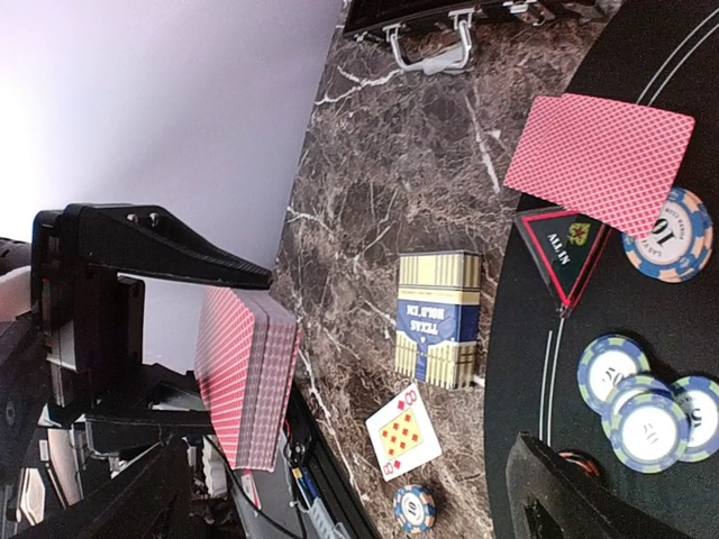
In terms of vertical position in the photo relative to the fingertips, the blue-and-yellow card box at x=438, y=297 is further up.
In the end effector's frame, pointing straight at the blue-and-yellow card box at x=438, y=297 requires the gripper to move down.
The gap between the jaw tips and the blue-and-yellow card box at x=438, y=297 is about 17.1 centimeters.
